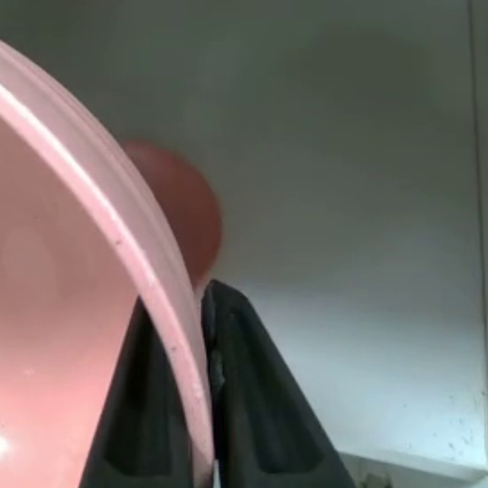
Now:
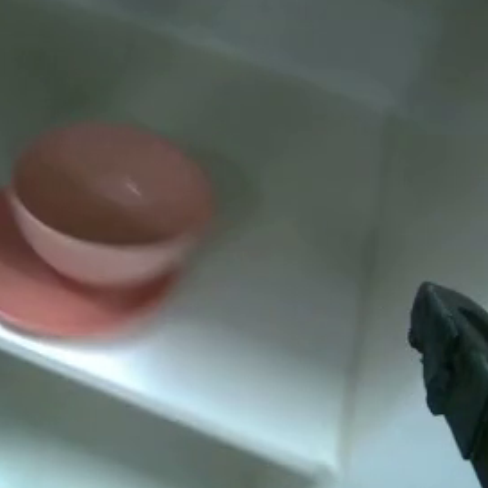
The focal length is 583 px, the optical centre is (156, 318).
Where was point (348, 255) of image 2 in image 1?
[449, 173]
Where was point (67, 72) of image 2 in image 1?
[40, 20]
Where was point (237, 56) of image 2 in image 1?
out of view
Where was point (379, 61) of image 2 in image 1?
out of view
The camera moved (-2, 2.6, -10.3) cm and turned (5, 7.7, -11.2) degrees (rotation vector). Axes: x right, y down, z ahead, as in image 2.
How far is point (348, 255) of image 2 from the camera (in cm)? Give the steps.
In image 1: (449, 173)
Lens distortion: small
Without the rotation = (449, 173) rotated by (-5, -7.7, 11.2) degrees = (370, 280)
Shift in y = 280 − 255 = 25 px
Pixels from centre = 280 − 318 = -38 px
Depth = (focal length × move down − pixels from centre × move ahead) / shift = (583 × 2.6 − (-38) × (-10.3)) / 25 = (1515.8 − 391.4) / 25 = 1124.4 / 25 = 45.0 cm
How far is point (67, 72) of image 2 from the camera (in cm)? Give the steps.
In image 1: (40, 20)
Lens distortion: too large to triangulate
Estimated depth ≈ 54.5 cm
